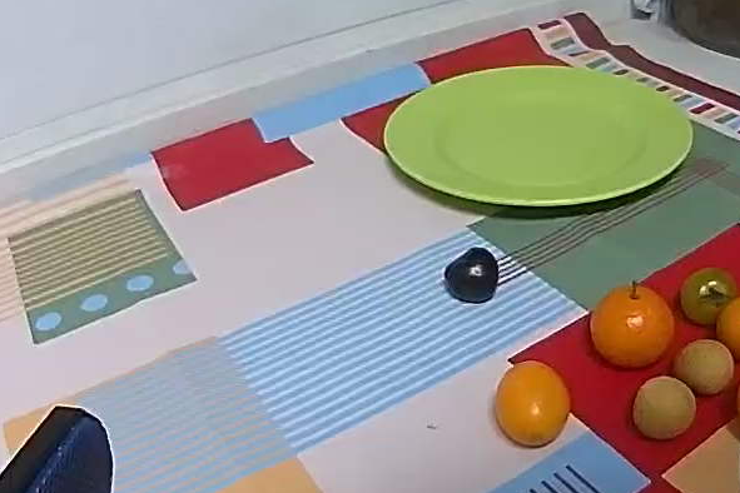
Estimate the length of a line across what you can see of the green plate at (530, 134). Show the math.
Real span ≈ 21.8 cm
Edges: (385, 136), (690, 136)
Span in the image = 690 − 385 = 305 px
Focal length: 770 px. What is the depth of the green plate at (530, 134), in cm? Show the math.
Depth = focal length × real span / span in the image = 770 × 21.8 / 305 = 55.0 cm
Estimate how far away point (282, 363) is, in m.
0.381
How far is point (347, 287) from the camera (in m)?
0.432
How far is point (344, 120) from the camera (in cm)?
62.4
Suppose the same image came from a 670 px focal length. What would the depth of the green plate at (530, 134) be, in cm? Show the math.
Depth = focal length × real span / span in the image = 670 × 21.8 / 305 = 47.9 cm
